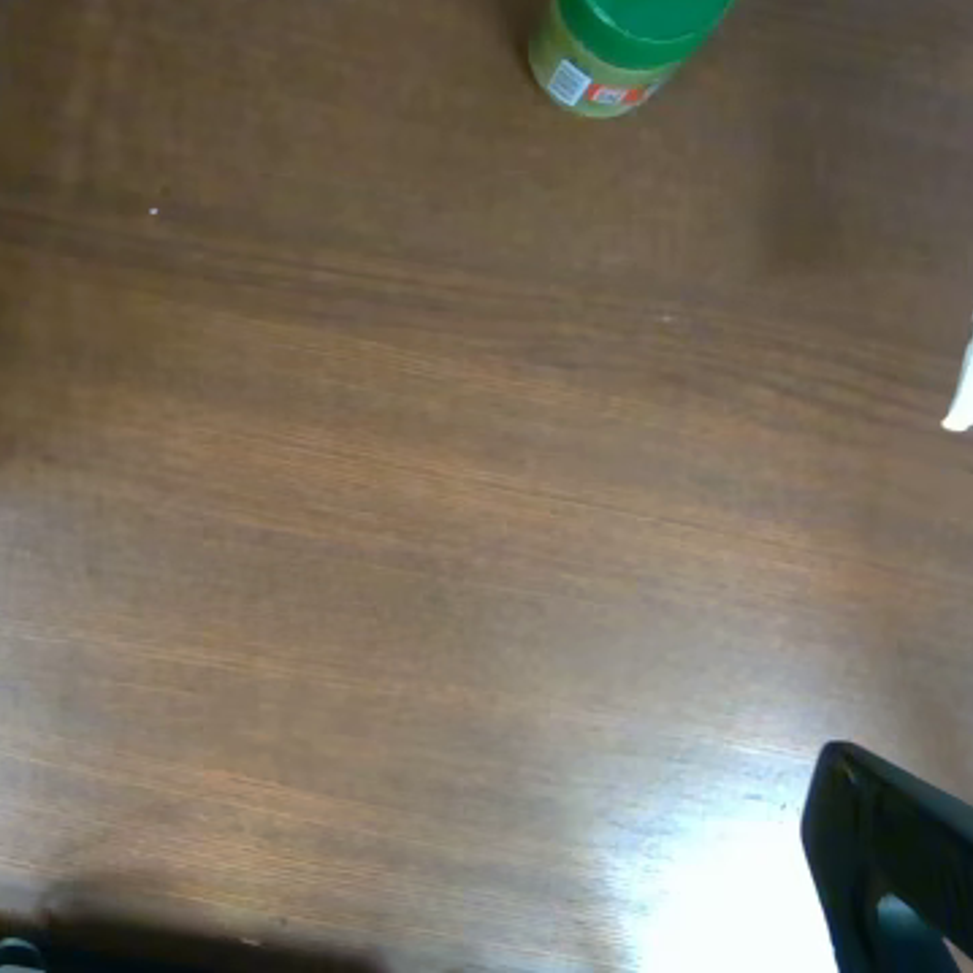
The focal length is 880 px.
The green-lidded jar located at (613, 42) sideways from the fingers: how far?

right: 91 millimetres

What forward distance along the gripper's axis separates the fingertips from the green-lidded jar located at (613, 42)?

316 millimetres

How much higher or lower than the tool line is the green-lidded jar located at (613, 42), as seen by the wrist camera?

up: 78 millimetres

